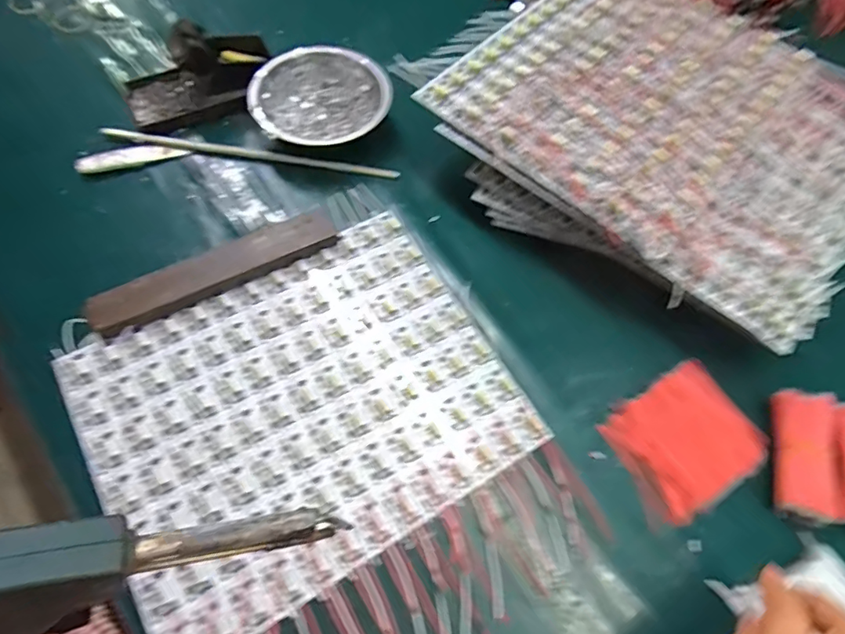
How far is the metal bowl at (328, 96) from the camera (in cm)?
49.5
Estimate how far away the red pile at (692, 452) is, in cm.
38.5
